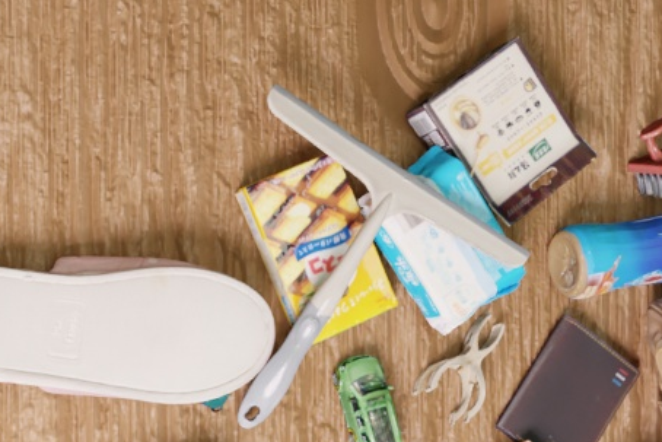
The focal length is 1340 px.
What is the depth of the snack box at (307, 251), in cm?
110.1
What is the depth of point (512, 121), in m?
1.127
